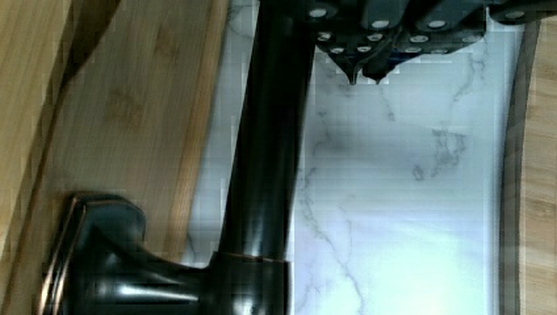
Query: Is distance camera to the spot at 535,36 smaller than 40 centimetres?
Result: Yes
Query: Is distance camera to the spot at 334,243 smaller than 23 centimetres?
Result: Yes
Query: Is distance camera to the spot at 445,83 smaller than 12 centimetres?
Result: No
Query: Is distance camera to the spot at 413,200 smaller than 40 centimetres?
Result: Yes
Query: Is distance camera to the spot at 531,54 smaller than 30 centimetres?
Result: Yes
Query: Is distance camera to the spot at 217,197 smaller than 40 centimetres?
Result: Yes
